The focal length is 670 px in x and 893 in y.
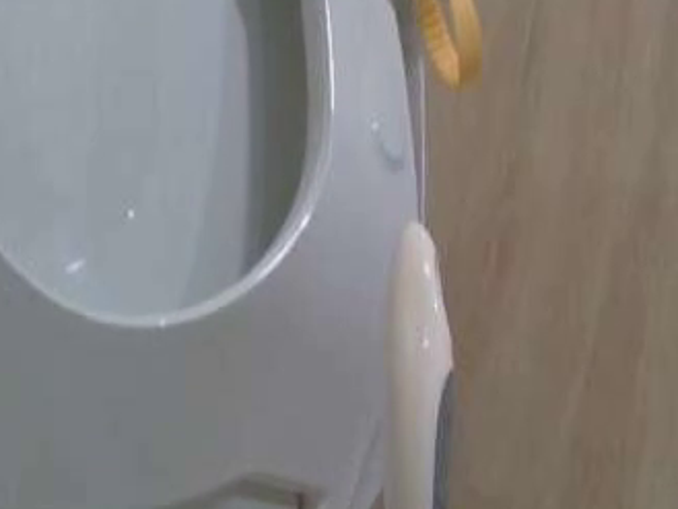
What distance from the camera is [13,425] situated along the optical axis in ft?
0.77

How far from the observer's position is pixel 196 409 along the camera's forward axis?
287 millimetres

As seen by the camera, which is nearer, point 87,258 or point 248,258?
point 87,258

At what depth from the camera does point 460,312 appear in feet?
2.40

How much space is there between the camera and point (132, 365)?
0.26 metres

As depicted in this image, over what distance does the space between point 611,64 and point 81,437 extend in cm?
61.0

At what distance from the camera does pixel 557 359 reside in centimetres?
64.2

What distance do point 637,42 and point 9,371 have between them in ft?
2.10

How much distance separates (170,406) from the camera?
0.28 m

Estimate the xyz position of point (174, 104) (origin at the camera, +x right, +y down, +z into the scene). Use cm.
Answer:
(-8.4, -5.7, 36.0)

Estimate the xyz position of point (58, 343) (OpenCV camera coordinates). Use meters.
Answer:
(-0.097, 0.024, 0.239)

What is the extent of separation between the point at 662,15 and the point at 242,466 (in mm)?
572

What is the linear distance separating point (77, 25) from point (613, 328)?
0.50 meters

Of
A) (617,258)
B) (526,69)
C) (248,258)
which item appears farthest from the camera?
(526,69)

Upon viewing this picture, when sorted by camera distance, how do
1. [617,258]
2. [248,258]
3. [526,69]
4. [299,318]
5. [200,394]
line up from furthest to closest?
[526,69] → [617,258] → [248,258] → [299,318] → [200,394]

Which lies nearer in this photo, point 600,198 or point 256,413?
point 256,413

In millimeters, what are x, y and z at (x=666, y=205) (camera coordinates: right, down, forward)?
(311, -35, 613)

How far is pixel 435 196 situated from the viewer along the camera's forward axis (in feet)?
2.60

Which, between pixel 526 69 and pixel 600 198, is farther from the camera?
pixel 526 69

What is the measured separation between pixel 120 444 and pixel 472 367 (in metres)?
0.50

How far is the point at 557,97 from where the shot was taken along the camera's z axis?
2.359ft

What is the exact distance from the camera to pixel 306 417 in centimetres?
33.6

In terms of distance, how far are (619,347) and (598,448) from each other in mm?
74
